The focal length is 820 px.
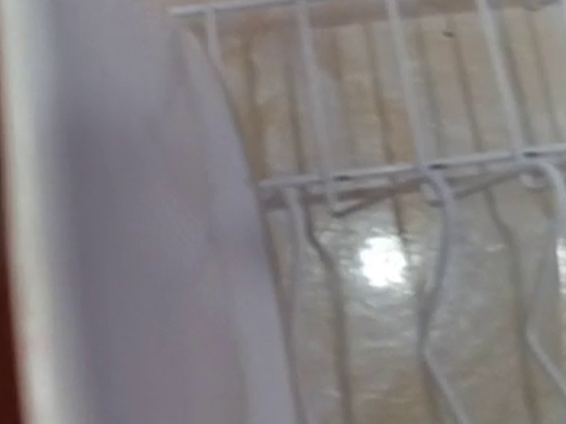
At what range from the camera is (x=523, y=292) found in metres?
0.27

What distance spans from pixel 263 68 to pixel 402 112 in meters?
0.05

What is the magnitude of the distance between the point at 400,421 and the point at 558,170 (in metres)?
0.10

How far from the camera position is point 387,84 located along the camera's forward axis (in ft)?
0.92

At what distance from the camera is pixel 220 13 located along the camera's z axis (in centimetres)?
28.2

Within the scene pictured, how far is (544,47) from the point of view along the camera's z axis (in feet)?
0.93

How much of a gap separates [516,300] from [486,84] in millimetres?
75

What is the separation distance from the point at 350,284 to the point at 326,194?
0.03 m

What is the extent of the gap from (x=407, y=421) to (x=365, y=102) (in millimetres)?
106

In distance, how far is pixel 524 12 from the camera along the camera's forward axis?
28.7 cm

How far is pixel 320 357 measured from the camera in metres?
0.26

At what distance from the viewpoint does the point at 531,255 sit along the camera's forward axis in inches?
10.62

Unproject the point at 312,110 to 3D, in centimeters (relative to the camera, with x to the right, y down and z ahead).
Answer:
(1.0, -3.4, 27.5)

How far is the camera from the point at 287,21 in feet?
0.93

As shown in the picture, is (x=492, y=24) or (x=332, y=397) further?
(x=492, y=24)

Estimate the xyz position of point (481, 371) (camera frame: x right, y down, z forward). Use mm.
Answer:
(64, 52, 262)

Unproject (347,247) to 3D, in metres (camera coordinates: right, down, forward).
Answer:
(0.021, 0.012, 0.267)

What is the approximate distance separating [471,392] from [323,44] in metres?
0.13

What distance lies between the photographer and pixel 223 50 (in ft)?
0.92
